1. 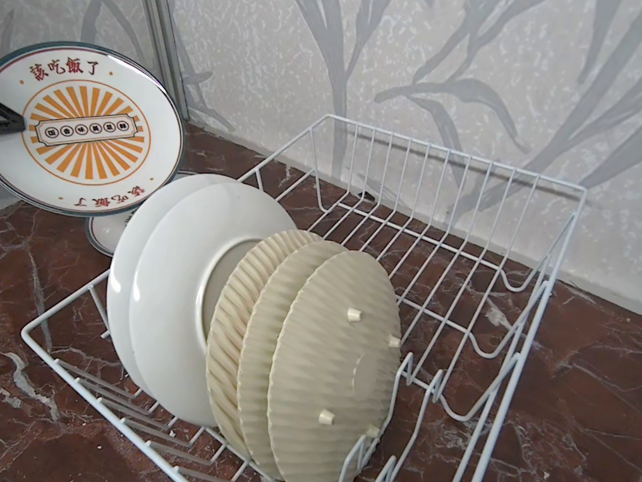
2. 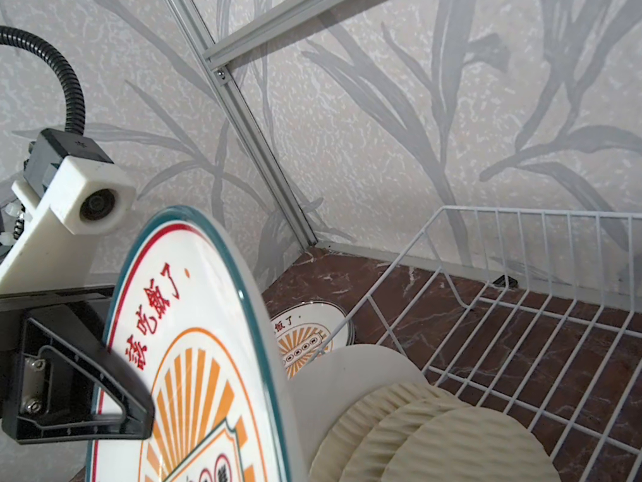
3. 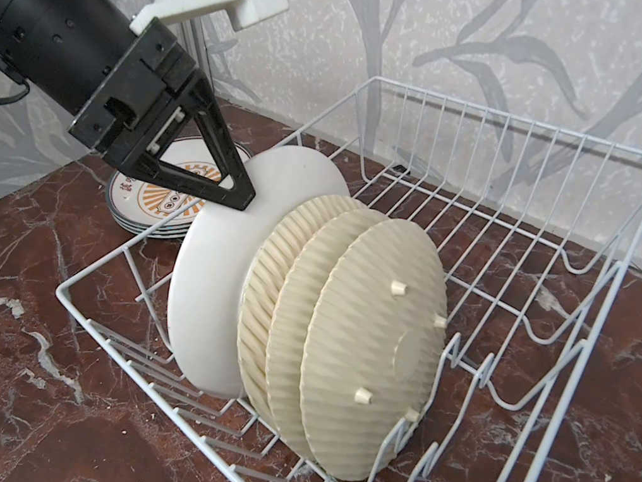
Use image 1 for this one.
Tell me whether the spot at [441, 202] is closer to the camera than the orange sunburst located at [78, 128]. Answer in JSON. {"estimate": false}
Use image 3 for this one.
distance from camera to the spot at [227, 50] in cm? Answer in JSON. {"estimate_cm": 80.5}
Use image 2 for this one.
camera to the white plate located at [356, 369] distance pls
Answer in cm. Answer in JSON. {"estimate_cm": 32.5}
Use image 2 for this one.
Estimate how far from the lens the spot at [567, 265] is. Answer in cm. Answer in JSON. {"estimate_cm": 53.0}
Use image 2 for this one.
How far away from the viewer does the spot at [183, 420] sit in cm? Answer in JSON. {"estimate_cm": 16.6}
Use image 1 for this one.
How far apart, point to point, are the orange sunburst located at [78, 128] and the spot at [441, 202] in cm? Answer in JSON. {"estimate_cm": 48.1}
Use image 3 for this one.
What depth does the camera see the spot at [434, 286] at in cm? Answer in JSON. {"estimate_cm": 33.5}
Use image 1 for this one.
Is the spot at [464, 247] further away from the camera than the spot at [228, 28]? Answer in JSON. {"estimate": false}
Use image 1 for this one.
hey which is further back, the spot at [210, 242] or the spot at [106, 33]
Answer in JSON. {"estimate": "spot at [106, 33]"}
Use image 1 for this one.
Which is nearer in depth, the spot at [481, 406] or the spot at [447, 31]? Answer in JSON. {"estimate": "spot at [481, 406]"}
